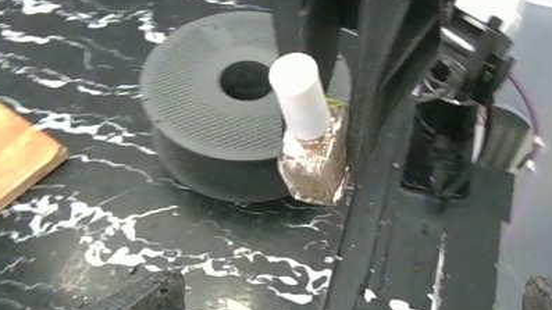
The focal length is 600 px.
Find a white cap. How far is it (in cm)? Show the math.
Pixel: (294, 77)
Opposite edges: (285, 54), (317, 137)
Size in pixels = √((317 − 285)² + (137 − 54)²) = 89 px
Physical size ≈ 3.1 cm
Depth = focal length × physical size ÷ size in pixels = 600 × 3.1 ÷ 89 = 20.9 cm
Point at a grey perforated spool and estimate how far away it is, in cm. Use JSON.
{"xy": [216, 123], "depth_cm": 54.2}
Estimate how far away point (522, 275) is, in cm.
56.7
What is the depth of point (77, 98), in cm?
62.9
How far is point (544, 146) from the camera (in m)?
0.66
